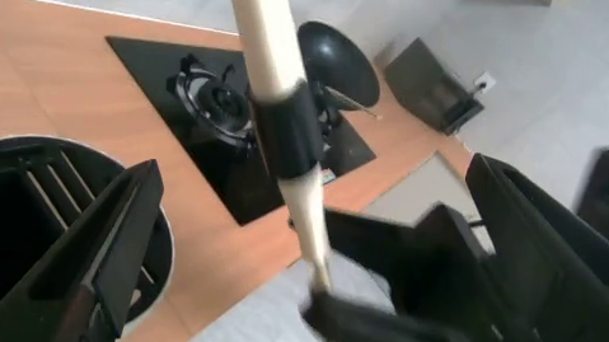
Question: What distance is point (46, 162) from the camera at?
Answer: About 0.256 m

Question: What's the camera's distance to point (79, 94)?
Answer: About 0.559 m

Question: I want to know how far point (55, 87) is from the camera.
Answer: About 0.542 m

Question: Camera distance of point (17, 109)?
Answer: About 0.488 m

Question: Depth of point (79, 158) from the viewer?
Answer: About 0.274 m

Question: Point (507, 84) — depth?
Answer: About 1.577 m

